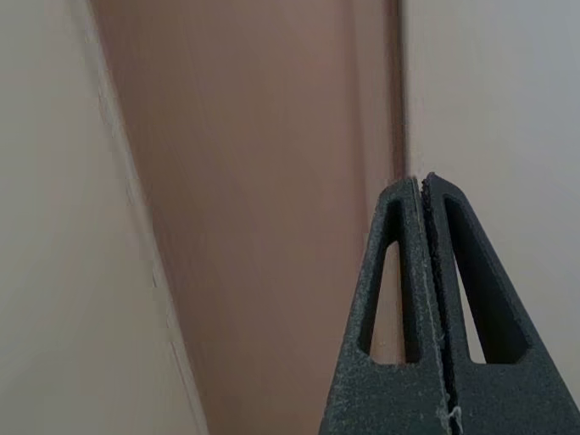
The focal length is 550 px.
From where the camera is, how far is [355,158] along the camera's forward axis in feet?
2.033

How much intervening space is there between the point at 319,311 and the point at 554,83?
0.403m

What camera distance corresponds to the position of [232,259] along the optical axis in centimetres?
71.8

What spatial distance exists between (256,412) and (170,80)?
50.4 centimetres

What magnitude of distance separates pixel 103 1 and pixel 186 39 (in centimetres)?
9.0

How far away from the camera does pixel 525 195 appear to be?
58.4 cm

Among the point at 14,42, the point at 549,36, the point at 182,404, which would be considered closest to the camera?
the point at 14,42

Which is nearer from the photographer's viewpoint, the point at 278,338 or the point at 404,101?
the point at 404,101

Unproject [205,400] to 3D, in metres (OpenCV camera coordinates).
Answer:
(-0.124, 0.277, 0.856)

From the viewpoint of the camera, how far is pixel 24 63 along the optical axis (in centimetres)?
42.0

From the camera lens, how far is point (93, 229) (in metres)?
0.492

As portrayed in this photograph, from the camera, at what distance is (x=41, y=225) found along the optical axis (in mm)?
428

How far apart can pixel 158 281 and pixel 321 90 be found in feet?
0.870

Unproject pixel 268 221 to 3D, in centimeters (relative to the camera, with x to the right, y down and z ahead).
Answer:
(-2.4, 0.5, 68.2)

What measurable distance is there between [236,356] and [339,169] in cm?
33.0

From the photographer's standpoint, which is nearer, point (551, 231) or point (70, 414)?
point (70, 414)

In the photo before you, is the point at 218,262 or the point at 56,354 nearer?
the point at 56,354

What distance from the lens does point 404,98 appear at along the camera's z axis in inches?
21.98

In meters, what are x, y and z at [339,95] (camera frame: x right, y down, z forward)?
(0.055, -0.131, 0.592)

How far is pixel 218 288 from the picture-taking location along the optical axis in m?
0.745

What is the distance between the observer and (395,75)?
55.3cm

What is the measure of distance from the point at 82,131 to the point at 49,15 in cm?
9.0

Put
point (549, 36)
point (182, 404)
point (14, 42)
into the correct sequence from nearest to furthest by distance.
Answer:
point (14, 42), point (549, 36), point (182, 404)
